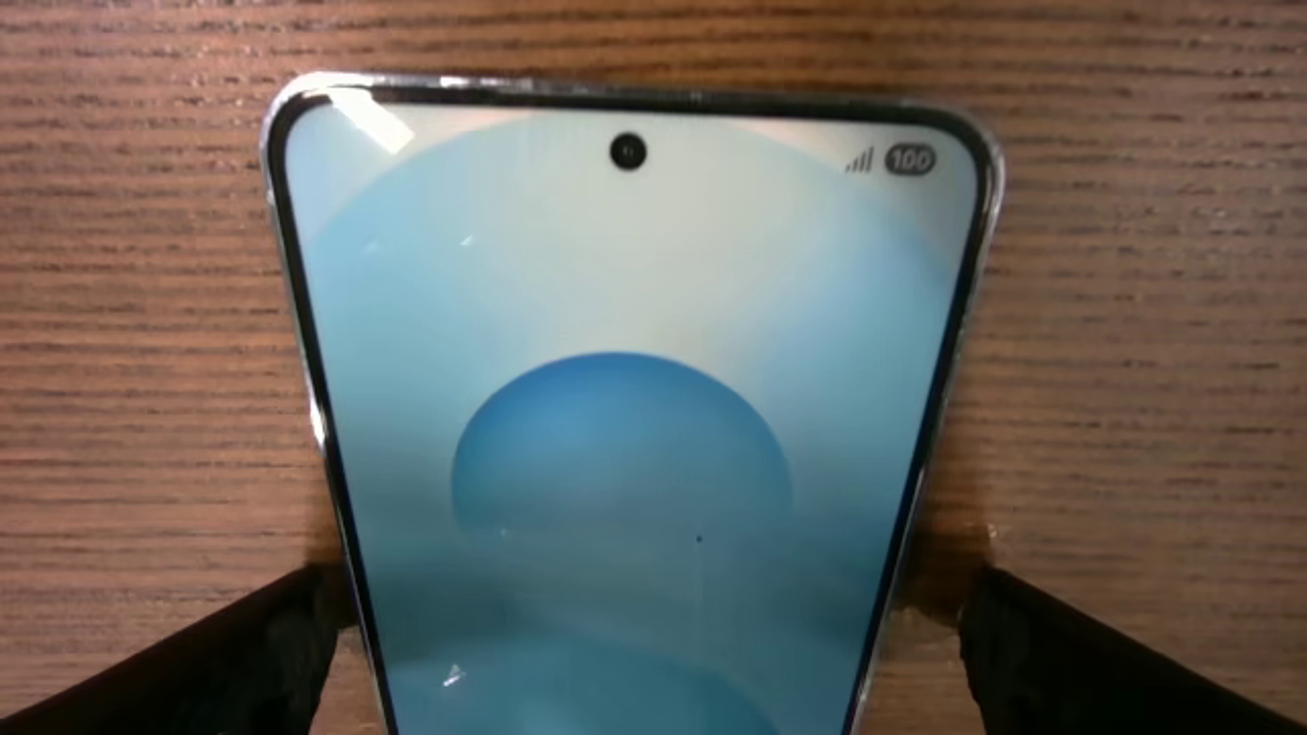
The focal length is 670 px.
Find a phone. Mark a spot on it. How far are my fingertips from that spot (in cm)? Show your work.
Where the fingertips would meet: at (648, 604), depth ≈ 9.5 cm
Phone: at (634, 284), depth ≈ 6.9 cm
Forward = object depth - fingertip depth = 6.9 - 9.5 = -2.6 cm
Right of the fingertips ≈ -0.1 cm
Down from the fingertips ≈ -4.3 cm
Total distance = √(forward² + right² + down²) = √((-2.6)² + (-0.1)² + (-4.3)²) = 5.0 cm
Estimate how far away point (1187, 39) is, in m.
0.07
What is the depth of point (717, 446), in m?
0.08
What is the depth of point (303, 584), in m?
0.09
